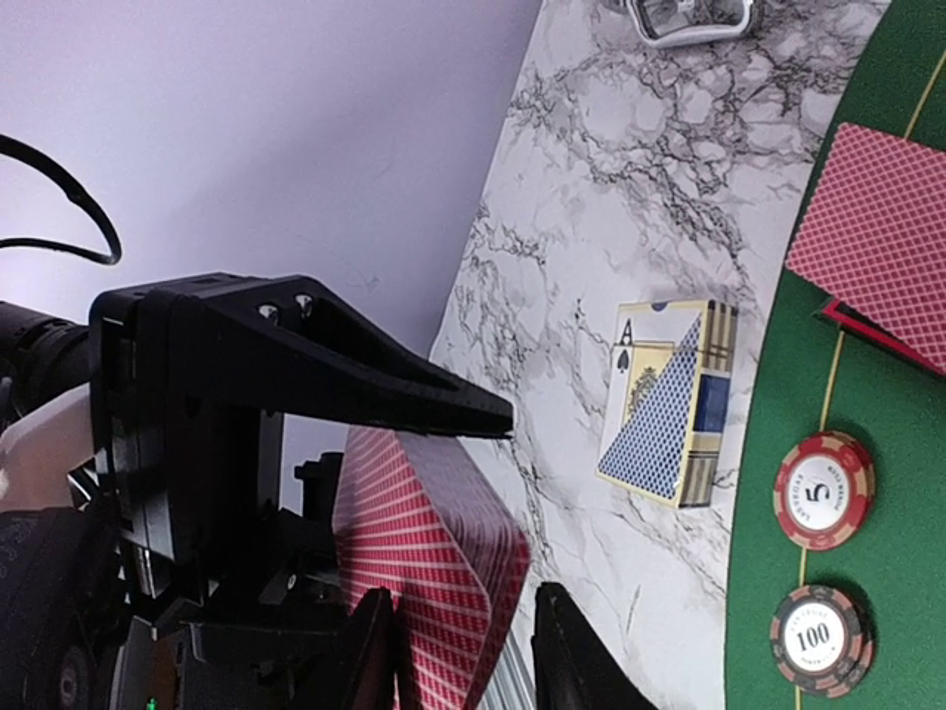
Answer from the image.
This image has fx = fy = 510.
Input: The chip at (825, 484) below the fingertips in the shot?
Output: No
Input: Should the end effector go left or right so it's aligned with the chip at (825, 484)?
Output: Right
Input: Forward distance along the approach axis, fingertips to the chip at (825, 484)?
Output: Approximately 0.044 m
